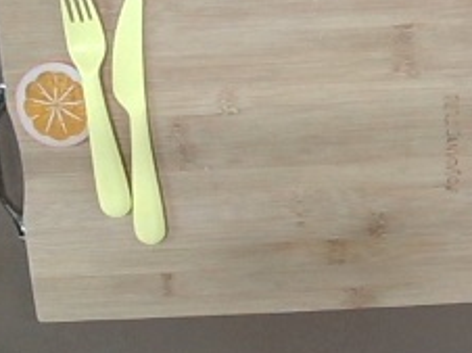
For the orange at [49, 99], the stationary target, which direction must the cutting board at [318, 103] be moved horizontally in the image?
Left
width of the orange at [49, 99] less than 0.023 metres?
No
